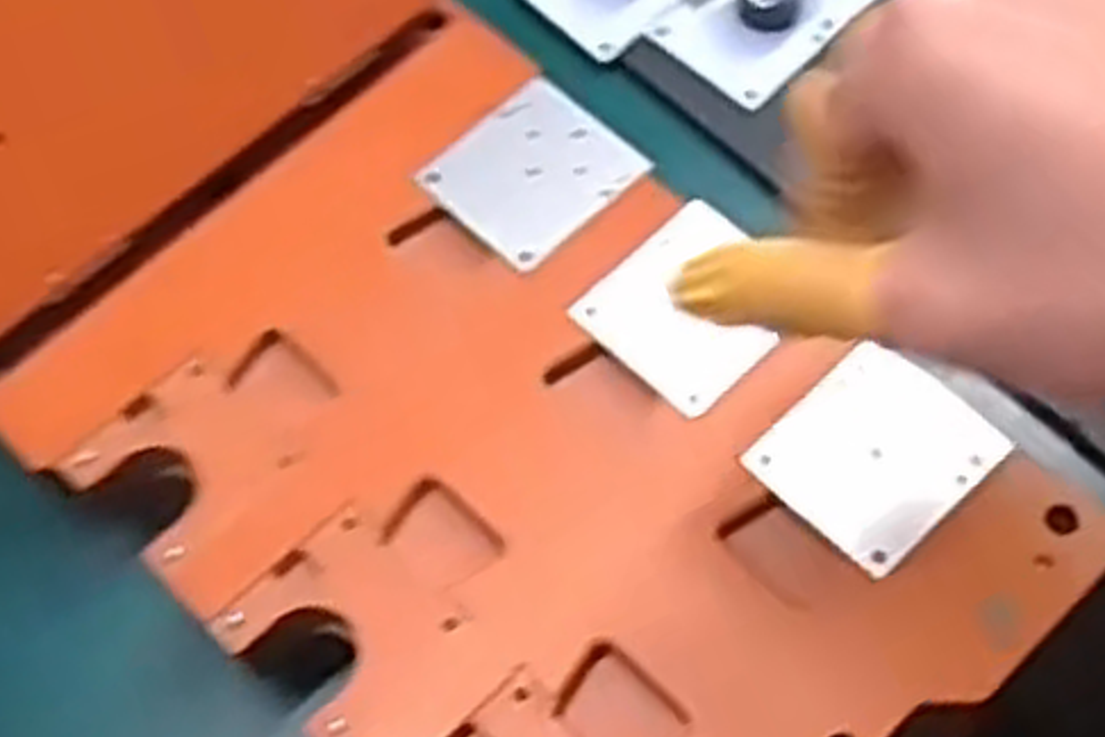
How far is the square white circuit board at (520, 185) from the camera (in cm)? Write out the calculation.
Endpoints: (467, 231), (600, 120)
True size: about 4.6 cm
Size in pixels = sqrt((600 - 467)^2 + (231 - 120)^2) = 173 px
Focal length: about 1610 px
Depth = focal length * true size / size in pixels = 1610 * 4.6 / 173 = 42.8 cm
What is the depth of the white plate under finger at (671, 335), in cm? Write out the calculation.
Endpoints: (615, 359), (747, 234)
True size: about 4.5 cm
Size in pixels = sqrt((747 - 615)^2 + (359 - 234)^2) = 182 px
Depth = focal length * true size / size in pixels = 1610 * 4.5 / 182 = 39.8 cm
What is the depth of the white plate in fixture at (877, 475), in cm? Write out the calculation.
Endpoints: (808, 525), (947, 385)
True size: about 4.7 cm
Size in pixels = sqrt((947 - 808)^2 + (525 - 385)^2) = 197 px
Depth = focal length * true size / size in pixels = 1610 * 4.7 / 197 = 38.4 cm
